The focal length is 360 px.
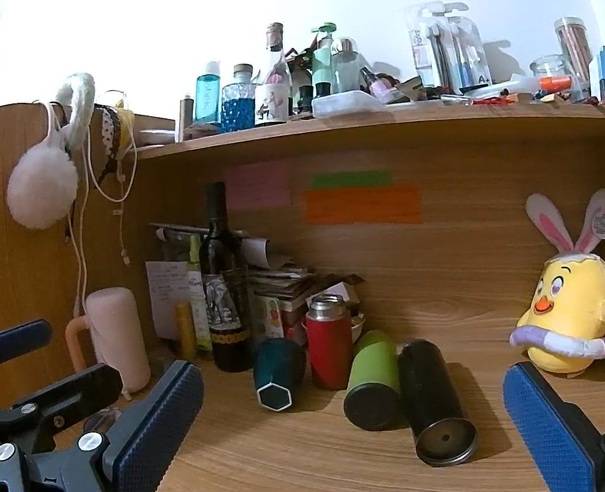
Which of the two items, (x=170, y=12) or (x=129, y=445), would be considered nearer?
(x=129, y=445)

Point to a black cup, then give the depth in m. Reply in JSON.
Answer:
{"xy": [433, 402], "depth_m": 0.308}

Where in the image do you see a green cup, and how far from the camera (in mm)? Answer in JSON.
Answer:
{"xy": [372, 385], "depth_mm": 355}

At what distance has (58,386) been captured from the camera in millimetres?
109

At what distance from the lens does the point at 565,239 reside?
0.434 metres

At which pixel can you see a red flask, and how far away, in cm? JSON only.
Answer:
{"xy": [328, 342], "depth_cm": 45.3}

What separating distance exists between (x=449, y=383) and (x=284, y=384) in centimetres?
19.5

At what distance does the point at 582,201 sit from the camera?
1.461ft

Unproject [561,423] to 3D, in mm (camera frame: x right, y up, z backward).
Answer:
(62, -43, -61)

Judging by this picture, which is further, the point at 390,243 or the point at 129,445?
the point at 390,243

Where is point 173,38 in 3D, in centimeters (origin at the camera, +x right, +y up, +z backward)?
(-34.6, 52.7, -75.8)

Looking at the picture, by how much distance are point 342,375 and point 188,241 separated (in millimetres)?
340

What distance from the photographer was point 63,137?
42.2cm

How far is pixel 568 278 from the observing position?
1.234 ft

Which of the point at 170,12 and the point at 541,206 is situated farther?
the point at 170,12

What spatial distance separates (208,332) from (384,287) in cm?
31.4

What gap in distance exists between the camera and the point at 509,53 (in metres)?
0.473

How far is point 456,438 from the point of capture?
282mm

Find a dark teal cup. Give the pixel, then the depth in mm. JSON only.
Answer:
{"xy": [277, 373], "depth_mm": 421}

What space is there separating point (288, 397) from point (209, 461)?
0.130 meters

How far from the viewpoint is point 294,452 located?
0.336 meters
